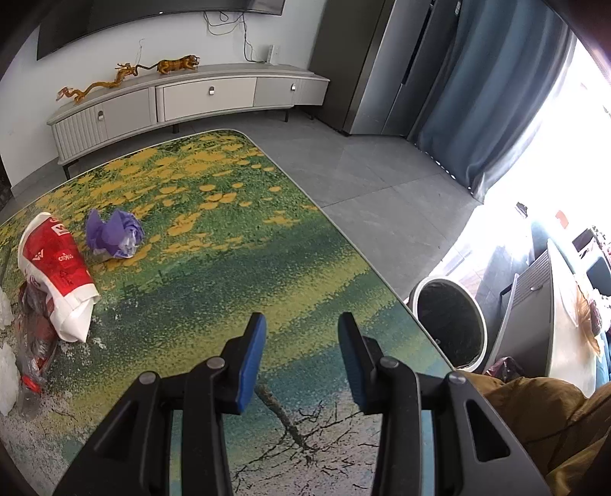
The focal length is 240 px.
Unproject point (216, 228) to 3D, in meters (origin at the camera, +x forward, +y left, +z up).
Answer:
(0.187, 0.072, 0.024)

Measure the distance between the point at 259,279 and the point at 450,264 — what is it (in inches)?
41.57

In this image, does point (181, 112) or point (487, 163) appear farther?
point (487, 163)

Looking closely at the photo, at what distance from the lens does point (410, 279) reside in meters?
0.821

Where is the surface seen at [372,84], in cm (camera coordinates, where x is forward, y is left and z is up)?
(117.7, -45.9, 112.8)

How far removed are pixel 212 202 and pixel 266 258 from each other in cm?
8.2

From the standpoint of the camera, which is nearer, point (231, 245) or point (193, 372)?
point (193, 372)

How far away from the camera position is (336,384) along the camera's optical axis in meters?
0.131

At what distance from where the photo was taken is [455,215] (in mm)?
1232

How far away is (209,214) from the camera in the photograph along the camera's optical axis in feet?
0.642

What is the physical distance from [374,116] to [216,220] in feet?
5.596

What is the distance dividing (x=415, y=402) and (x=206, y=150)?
0.314 m

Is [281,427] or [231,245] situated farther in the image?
[231,245]

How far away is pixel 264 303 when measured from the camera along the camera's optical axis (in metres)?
0.156

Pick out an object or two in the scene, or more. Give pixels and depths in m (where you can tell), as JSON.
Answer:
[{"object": "brown sleeve", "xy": [535, 411]}, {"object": "flower-patterned table", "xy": [236, 274], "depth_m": 0.165}, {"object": "TV cabinet", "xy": [172, 103], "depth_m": 0.903}, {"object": "dark liner", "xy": [450, 324], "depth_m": 0.436}, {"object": "crumpled purple wrapper", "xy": [112, 235], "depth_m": 0.124}]

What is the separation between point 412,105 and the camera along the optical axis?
4.934 ft

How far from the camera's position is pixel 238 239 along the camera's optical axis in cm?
18.4

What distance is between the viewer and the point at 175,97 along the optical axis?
0.882 metres
